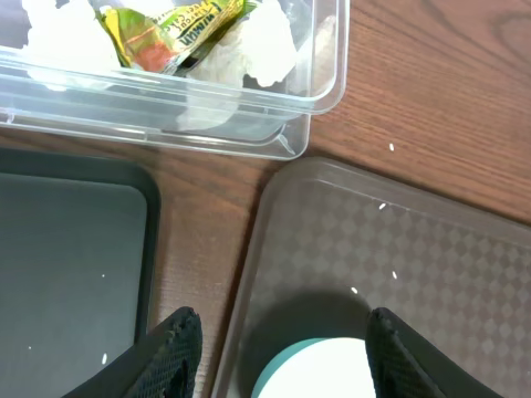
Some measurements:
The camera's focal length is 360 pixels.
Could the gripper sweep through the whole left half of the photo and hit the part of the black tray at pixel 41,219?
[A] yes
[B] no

A

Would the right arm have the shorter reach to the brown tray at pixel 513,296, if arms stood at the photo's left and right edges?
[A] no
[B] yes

B

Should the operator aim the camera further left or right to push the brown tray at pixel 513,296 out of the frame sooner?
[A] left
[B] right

A

